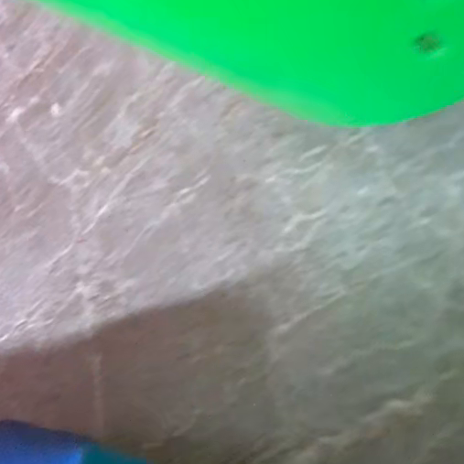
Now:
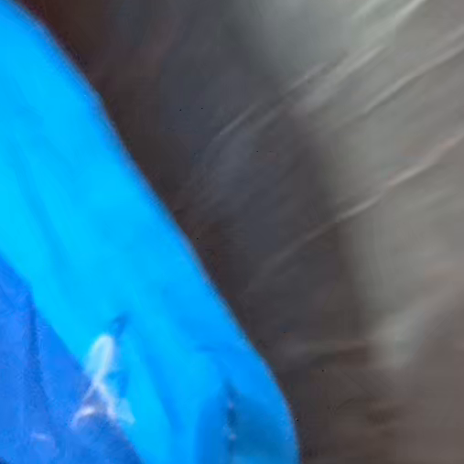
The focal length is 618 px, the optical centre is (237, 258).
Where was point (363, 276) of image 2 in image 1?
moved
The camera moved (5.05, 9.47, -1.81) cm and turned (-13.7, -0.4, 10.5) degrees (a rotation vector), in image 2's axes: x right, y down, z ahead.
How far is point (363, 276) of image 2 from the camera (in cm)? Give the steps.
In image 1: it moved, so can't triangulate
Depth by eye ≈ 9.0 cm
